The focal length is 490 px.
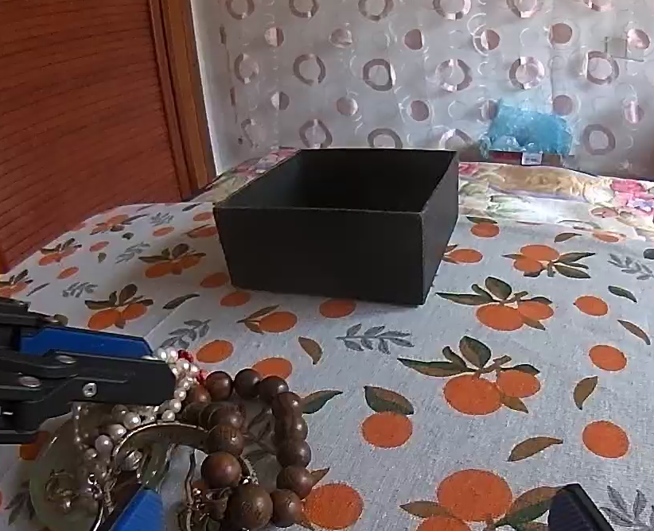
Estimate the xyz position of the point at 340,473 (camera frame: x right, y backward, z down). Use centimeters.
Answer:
(0.5, -17.6, 7.9)

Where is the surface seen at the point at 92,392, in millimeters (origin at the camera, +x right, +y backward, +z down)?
(-83, -155, 41)

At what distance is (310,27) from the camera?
204.9cm

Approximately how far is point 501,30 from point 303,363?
202.3 cm

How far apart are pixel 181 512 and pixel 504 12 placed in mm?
2128

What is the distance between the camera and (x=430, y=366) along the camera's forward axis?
22.7cm

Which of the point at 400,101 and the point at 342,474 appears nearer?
the point at 342,474

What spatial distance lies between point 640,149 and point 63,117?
2062 mm

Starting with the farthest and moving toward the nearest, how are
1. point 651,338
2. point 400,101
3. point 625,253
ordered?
point 400,101
point 625,253
point 651,338

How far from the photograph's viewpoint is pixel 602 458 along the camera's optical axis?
0.162 meters

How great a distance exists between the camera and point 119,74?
45.75 inches

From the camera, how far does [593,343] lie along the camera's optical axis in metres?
0.227

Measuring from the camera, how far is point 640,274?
28.2cm

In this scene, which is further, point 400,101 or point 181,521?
point 400,101

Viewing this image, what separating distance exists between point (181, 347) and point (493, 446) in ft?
0.577

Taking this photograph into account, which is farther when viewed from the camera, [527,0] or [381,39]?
[381,39]

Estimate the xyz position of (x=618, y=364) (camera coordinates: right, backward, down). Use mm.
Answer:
(144, -209, 44)

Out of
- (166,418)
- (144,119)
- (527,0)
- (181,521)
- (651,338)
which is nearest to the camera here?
(181,521)

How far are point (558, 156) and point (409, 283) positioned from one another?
1.764m

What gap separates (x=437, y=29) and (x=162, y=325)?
1993 millimetres

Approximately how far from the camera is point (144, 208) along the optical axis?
20.08 inches

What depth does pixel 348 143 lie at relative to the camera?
7.402 ft

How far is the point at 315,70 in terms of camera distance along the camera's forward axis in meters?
2.142
